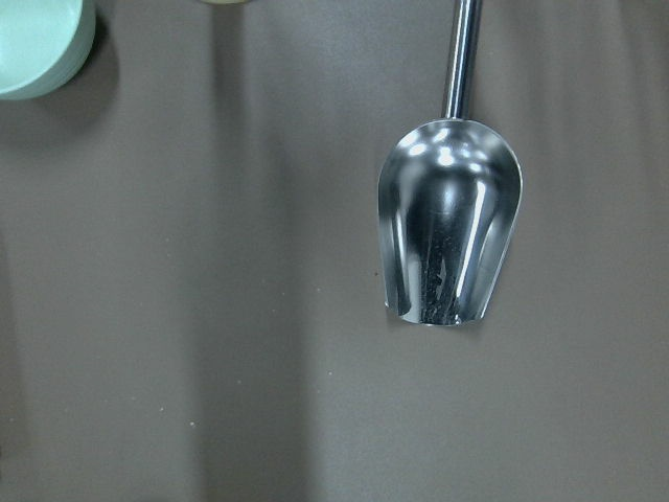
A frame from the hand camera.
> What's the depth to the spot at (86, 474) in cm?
37.3
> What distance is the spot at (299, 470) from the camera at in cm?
36.2
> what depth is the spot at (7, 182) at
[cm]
38.9
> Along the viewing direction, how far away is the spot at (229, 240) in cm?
37.4
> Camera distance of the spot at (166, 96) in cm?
38.2
